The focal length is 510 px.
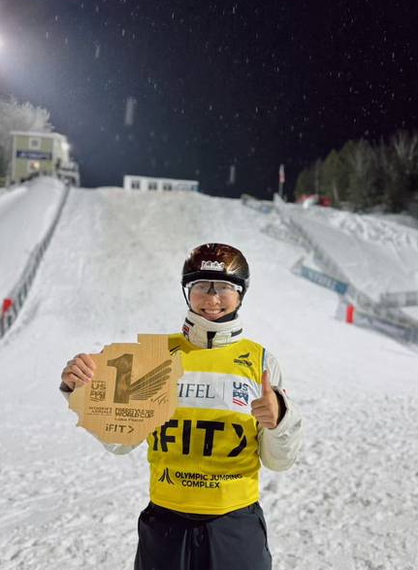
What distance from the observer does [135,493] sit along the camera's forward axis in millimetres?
6206

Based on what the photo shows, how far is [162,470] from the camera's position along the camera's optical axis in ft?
7.10

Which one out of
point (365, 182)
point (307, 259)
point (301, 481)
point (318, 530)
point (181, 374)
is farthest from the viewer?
point (365, 182)

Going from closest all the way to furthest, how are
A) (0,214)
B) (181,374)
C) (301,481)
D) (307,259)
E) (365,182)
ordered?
(181,374) → (301,481) → (307,259) → (0,214) → (365,182)

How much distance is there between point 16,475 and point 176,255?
23.3m

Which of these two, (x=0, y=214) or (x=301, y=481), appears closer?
(x=301, y=481)

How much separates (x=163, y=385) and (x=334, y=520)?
4.35 metres

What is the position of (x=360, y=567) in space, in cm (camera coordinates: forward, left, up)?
(444, -133, -248)

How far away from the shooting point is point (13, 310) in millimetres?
20953

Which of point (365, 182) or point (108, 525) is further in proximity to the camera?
point (365, 182)

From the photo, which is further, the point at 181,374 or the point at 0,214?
the point at 0,214

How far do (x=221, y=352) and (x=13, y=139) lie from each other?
58.6 metres

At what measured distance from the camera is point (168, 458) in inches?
84.6

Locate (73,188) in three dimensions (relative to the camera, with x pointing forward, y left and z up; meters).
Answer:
(43.32, 11.34, 8.00)

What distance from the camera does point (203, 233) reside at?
112 ft

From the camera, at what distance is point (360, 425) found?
9.81m

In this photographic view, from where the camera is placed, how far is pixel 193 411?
2130mm

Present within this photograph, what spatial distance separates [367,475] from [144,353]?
237 inches

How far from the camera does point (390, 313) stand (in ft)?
81.4

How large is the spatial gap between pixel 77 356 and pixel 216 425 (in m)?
0.64

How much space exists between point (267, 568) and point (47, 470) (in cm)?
569

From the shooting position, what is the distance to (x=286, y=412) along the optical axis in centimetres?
202

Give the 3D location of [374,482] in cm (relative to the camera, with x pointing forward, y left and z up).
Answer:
(673, -220, -261)
